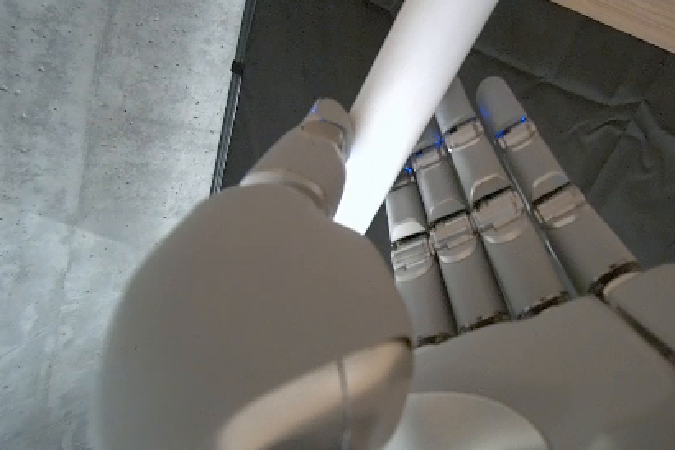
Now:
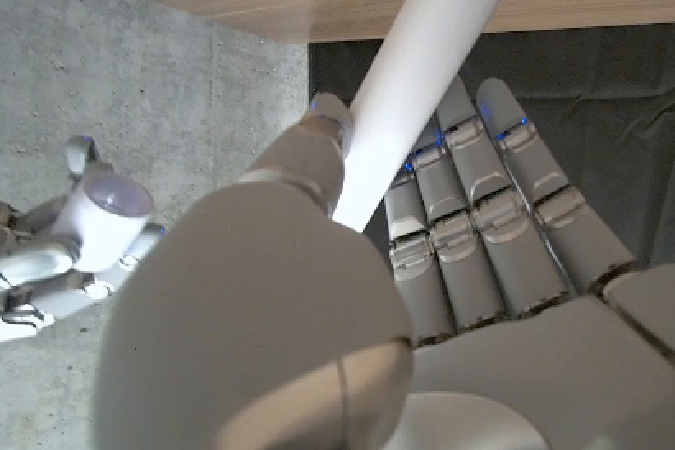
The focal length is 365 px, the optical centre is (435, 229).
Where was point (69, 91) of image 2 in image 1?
out of view
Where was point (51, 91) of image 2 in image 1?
out of view
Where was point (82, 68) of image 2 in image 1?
out of view
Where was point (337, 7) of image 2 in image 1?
out of view
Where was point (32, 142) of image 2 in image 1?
out of view
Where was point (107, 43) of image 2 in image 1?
out of view
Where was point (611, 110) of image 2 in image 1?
[565, 103]
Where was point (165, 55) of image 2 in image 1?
out of view
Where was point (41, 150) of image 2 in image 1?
out of view
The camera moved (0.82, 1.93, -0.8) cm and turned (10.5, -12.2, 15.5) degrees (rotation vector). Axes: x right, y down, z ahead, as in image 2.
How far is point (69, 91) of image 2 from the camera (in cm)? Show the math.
In image 1: out of view, so can't triangulate
Depth by eye ≈ 62.2 cm
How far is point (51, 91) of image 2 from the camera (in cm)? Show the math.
In image 1: out of view, so can't triangulate
Depth by eye ≈ 60.6 cm
